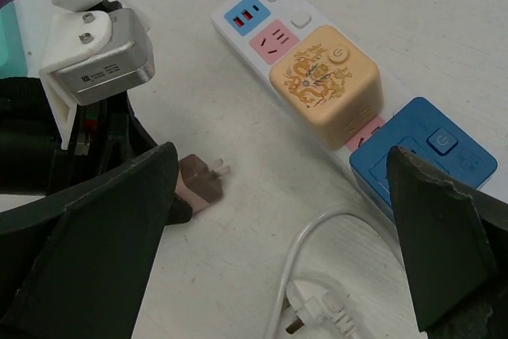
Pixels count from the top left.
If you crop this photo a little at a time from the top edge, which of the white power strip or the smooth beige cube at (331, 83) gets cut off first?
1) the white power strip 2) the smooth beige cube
1)
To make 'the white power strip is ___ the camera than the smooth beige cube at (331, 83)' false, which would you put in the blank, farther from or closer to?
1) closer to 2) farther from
1)
